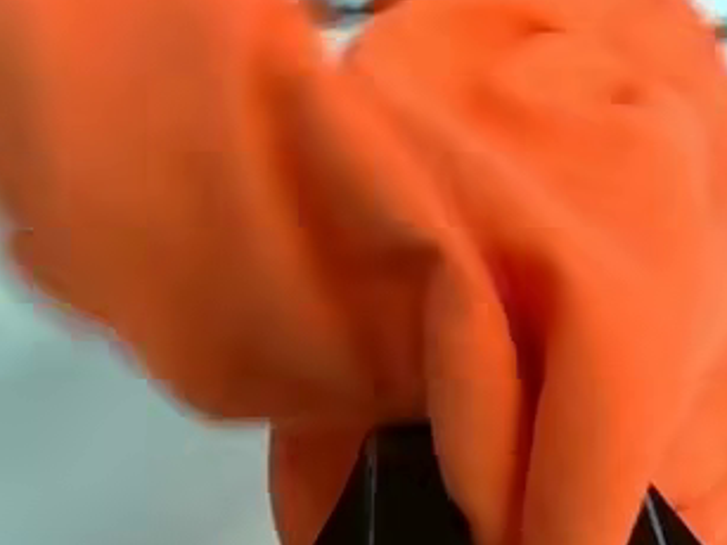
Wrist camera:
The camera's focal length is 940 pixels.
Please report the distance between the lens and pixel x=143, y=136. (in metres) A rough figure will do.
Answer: Estimated at 0.08 m.
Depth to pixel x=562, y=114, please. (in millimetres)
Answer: 93 mm, roughly.
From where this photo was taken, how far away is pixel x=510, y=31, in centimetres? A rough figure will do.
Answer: Roughly 10 cm from the viewpoint.
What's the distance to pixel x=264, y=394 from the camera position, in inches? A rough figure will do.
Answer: It's roughly 3 in from the lens.
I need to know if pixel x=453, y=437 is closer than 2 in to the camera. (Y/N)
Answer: N.
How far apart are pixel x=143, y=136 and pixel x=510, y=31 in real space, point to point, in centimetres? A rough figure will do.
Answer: ~5 cm
